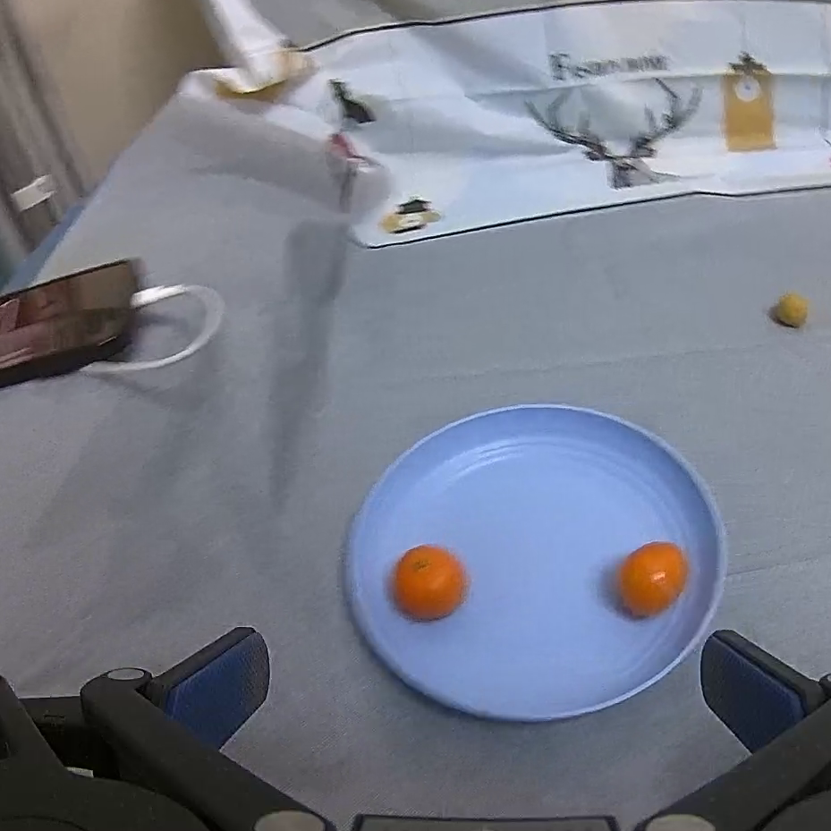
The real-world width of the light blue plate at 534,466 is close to 20.1 centimetres.
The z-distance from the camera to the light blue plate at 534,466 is 40.4 centimetres.
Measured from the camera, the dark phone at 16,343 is 27.6 centimetres away.
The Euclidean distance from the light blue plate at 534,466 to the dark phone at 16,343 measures 30.6 centimetres.
